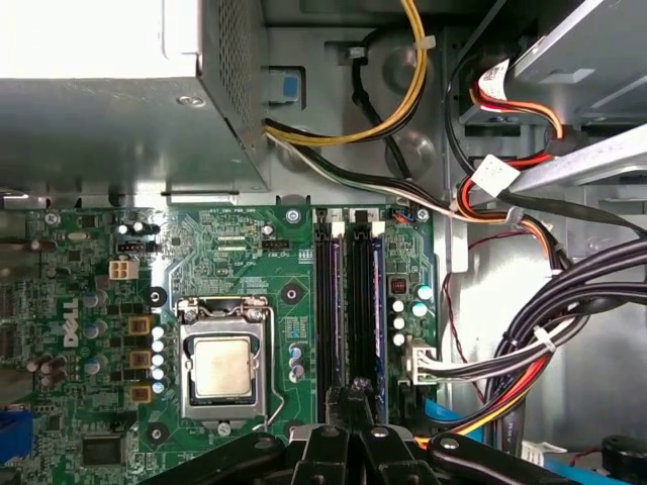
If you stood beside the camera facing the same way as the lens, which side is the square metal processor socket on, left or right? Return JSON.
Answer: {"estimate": "left"}
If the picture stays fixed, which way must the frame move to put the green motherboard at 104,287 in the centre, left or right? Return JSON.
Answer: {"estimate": "left"}
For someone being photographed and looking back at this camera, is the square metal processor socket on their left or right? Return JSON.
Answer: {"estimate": "right"}
